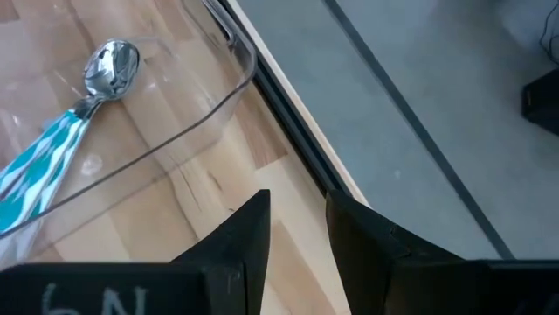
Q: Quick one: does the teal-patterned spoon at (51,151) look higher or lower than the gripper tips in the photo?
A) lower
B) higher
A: B) higher
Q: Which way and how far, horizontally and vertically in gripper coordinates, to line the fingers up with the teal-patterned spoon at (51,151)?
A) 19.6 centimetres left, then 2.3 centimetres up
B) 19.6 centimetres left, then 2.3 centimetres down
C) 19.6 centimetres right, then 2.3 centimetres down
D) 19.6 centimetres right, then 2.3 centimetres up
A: B) 19.6 centimetres left, then 2.3 centimetres down
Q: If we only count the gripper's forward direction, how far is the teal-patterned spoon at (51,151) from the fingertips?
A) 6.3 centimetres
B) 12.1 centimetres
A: B) 12.1 centimetres
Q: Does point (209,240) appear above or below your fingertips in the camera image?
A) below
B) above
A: A) below
